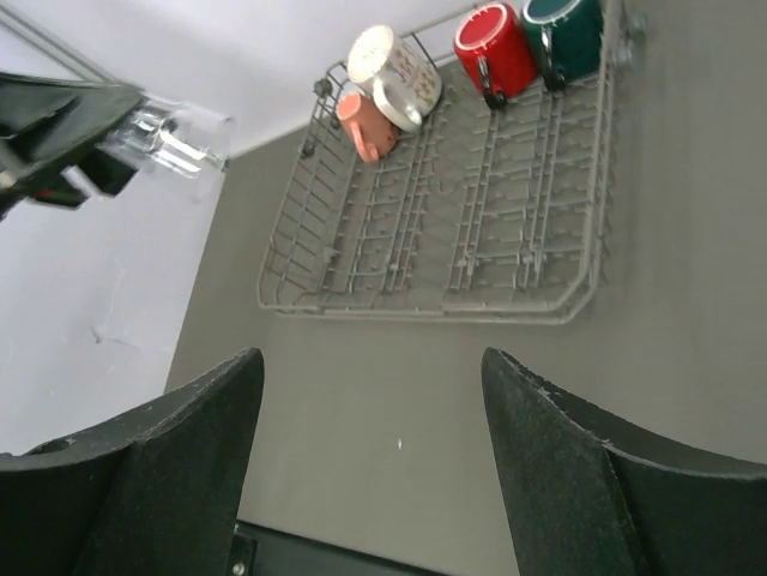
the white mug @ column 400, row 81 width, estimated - 9.2 cm.
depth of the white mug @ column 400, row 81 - 65.3 cm.
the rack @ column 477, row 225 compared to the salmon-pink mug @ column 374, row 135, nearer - The rack.
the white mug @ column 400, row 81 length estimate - 14.2 cm.
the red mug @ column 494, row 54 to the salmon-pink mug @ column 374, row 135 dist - 20.4 cm.
